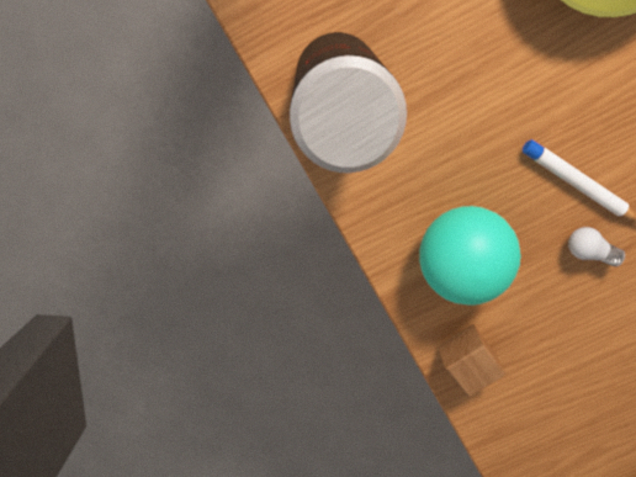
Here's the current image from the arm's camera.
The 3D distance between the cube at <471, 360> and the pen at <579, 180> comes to 149 millimetres.
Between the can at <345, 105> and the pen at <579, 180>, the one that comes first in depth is the can.
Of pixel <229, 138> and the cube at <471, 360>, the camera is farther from pixel <229, 138>.
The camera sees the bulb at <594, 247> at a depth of 424 millimetres.
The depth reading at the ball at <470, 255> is 381 millimetres.
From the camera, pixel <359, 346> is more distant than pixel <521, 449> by 833 millimetres.
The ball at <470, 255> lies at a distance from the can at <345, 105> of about 153 millimetres.
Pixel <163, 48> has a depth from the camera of 1107 millimetres.
